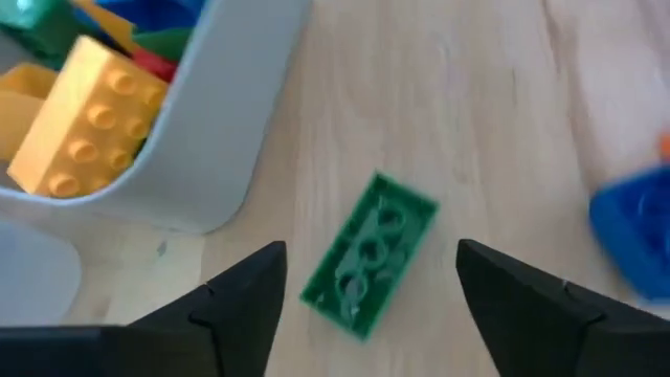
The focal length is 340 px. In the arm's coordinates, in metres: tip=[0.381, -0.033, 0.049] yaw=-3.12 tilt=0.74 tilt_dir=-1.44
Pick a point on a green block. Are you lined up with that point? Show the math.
Green block: at (361, 270)
Going straight down, the gripper lands at: (370, 269)
Gap right in the image ≈ -0.004 m
Gap up in the image ≈ -0.001 m
Image right, in the arm's axes = (cos(yaw), sin(yaw)) = (cos(-3.12), sin(-3.12)) = (-1.000, -0.022)
Image up, in the arm's axes = (-sin(yaw), cos(yaw)) = (0.022, -1.000)
Move = gap right × image right + gap up × image up = -0.004 × (-1.000, -0.022) + (-0.001) × (0.022, -1.000) = (0.004, 0.001) m
New position = tip + move = (0.381, -0.033) + (0.004, 0.001) = (0.385, -0.032) m
Distance to move = √(0.004² + 0.001²) = 0.004 m
Lined up (within 0.02 m)? 0.004 < 0.02, so yes
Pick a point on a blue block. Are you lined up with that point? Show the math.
Blue block: at (629, 209)
Going straight down, the gripper lands at: (370, 269)
Gap right in the image ≈ 0.106 m
Gap up in the image ≈ 0.021 m
Image right, in the arm's axes = (cos(yaw), sin(yaw)) = (cos(-3.12), sin(-3.12)) = (-1.000, -0.022)
Image up, in the arm's axes = (-sin(yaw), cos(yaw)) = (0.022, -1.000)
Move = gap right × image right + gap up × image up = 0.106 × (-1.000, -0.022) + 0.021 × (0.022, -1.000) = (-0.106, -0.023) m
New position = tip + move = (0.381, -0.033) + (-0.106, -0.023) = (0.275, -0.056) m
Distance to move = √((-0.106)² + (-0.023)²) = 0.108 m
Lined up (within 0.02 m)? 0.108 ≥ 0.02, so no
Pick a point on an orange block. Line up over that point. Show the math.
Orange block: at (91, 125)
Going straight down, the gripper lands at: (370, 269)
Gap right in the image ≈ -0.110 m
Gap up in the image ≈ 0.052 m
Image right, in the arm's axes = (cos(yaw), sin(yaw)) = (cos(-3.12), sin(-3.12)) = (-1.000, -0.022)
Image up, in the arm's axes = (-sin(yaw), cos(yaw)) = (0.022, -1.000)
Move = gap right × image right + gap up × image up = -0.110 × (-1.000, -0.022) + 0.052 × (0.022, -1.000) = (0.111, -0.050) m
New position = tip + move = (0.381, -0.033) + (0.111, -0.050) = (0.492, -0.083) m
Distance to move = √(0.111² + (-0.050)²) = 0.122 m
Lined up to begin with (within 0.02 m)? 0.122 ≥ 0.02, so no
